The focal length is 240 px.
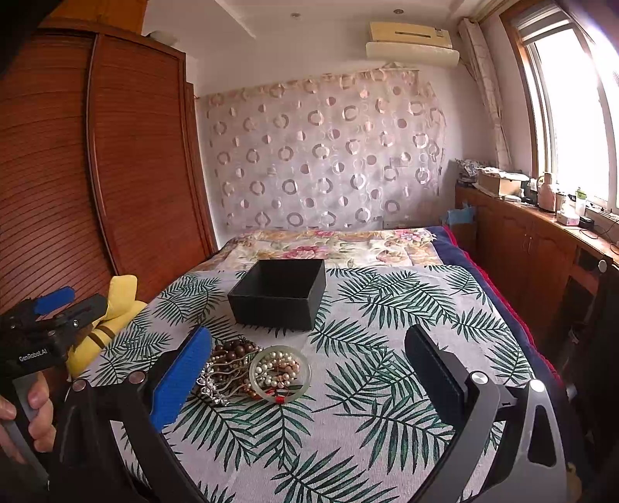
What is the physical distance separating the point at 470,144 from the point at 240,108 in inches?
89.06

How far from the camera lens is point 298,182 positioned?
7.074 feet

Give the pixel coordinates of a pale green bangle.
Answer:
(279, 372)

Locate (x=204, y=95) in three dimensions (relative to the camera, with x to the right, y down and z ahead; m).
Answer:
(-1.091, -1.726, 1.870)

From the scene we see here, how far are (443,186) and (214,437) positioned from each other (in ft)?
7.836

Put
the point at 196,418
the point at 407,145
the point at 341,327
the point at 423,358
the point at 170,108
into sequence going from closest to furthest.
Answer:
the point at 423,358 → the point at 196,418 → the point at 341,327 → the point at 170,108 → the point at 407,145

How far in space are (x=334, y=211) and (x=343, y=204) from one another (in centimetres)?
10.4

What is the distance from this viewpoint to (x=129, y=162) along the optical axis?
31.45 inches

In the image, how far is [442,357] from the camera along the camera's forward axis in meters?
0.075

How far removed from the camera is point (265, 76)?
69.06 inches

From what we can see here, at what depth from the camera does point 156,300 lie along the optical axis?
0.457m

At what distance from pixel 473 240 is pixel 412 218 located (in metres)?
0.649

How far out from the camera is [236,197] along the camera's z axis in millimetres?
2292

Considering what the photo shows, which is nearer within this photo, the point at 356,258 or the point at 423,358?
the point at 423,358

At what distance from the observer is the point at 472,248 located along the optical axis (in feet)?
5.324

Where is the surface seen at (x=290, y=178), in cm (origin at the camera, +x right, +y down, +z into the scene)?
(-16.7, -77.8, 214.5)

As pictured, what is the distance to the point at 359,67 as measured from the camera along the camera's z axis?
1.608 metres

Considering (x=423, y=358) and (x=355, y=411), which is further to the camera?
(x=355, y=411)
